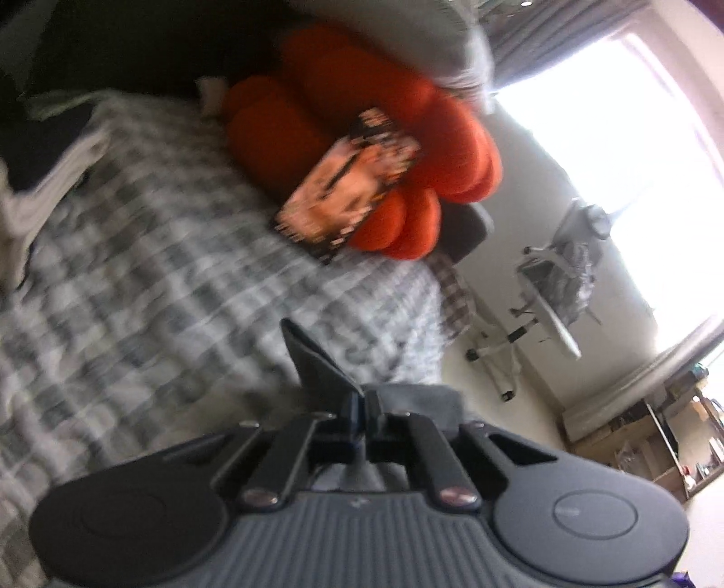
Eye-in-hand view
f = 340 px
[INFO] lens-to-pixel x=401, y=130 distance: 30 cm.
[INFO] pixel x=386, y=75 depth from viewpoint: 29 cm.
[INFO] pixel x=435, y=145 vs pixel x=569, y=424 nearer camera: Pixel x=435, y=145.
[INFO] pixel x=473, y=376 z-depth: 159 cm.
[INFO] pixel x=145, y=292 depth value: 18 cm.
